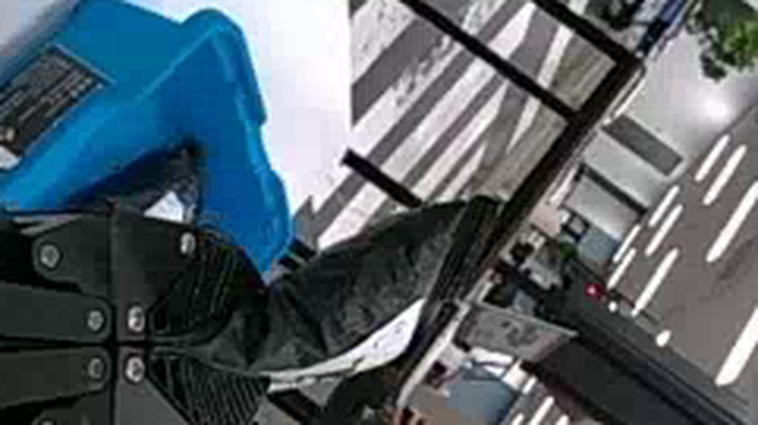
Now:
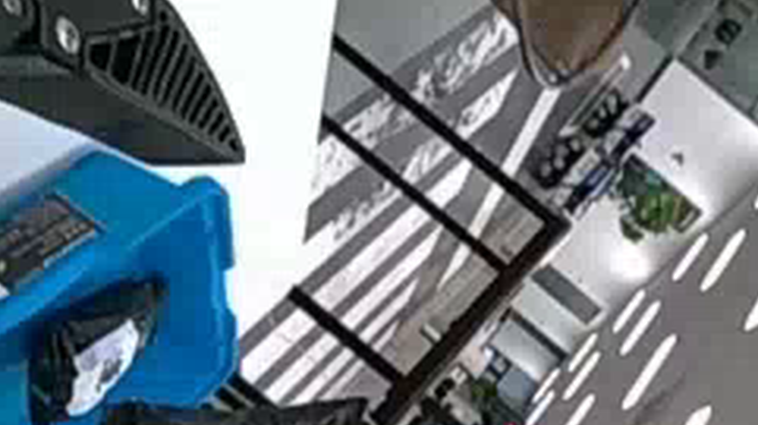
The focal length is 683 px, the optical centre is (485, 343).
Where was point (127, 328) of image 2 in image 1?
[169, 201]
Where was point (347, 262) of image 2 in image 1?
[412, 130]
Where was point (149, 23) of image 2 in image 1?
out of view
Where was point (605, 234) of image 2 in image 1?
[685, 77]
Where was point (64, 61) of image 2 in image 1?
out of view
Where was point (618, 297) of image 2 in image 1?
[699, 144]
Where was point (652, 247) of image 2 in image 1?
[737, 84]
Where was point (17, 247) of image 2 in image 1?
[23, 110]
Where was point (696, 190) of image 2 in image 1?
out of view
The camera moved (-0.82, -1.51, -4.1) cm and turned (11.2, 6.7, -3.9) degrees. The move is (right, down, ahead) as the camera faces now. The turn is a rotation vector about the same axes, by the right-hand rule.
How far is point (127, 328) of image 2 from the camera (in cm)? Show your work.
Match in image 1: (169, 201)
Lens distortion: small
With the camera's turn undone = (169, 201) rotated by (-11.2, -6.7, 3.9) degrees = (82, 307)
Shift in x = 82 - 127 = -45 px
Pixels from centre = 82 - 485 = -403 px
Depth = (focal length * move right - pixels from centre * move ahead) / shift = (683 * (-0.82) - (-403) * (-4.1)) / (-45) = (-560.06 - 1652.3) / (-45) = -2212.36 / (-45) = 49.2 cm
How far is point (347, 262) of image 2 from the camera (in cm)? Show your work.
Match in image 1: (412, 130)
Lens distortion: small
With the camera's turn undone = (412, 130) rotated by (-11.2, -6.7, 3.9) degrees = (344, 260)
Shift in x = 344 - 347 = -3 px, too small to triangulate
Depth by eye: about 400.3 cm
